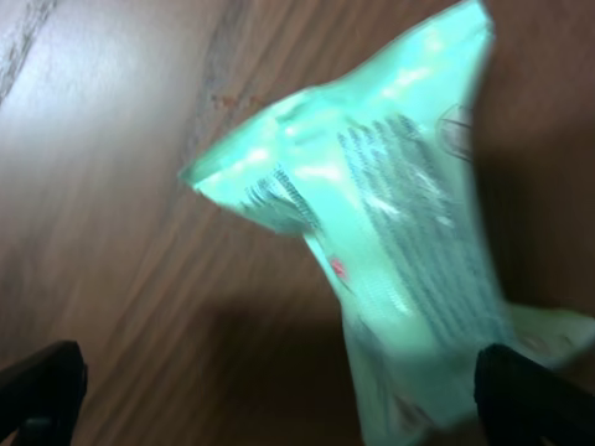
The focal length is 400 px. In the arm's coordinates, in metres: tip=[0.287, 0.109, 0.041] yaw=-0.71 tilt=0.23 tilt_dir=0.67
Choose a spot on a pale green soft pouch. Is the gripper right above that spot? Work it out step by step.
Pale green soft pouch: pixel (342, 169)
Going straight down, the gripper lands at: (268, 280)
Gap right in the picture ≈ 0.016 m
Gap up in the picture ≈ 0.046 m
Picture right, in the arm's axes = (cos(yaw), sin(yaw)) = (cos(-0.71), sin(-0.71)) = (0.758, -0.652)
Picture up, in the arm's axes = (-sin(yaw), cos(yaw)) = (0.652, 0.758)
Move = gap right · picture right + gap up · picture up = 0.016 · (0.758, -0.652) + 0.046 · (0.652, 0.758) = (0.042, 0.024) m
Target = tip + move = (0.287, 0.109) + (0.042, 0.024) = (0.329, 0.133) m
Length of the move = √(0.042² + 0.024²) = 0.048 m
Lined up (within 0.02 m)? 0.048 ≥ 0.02, so no
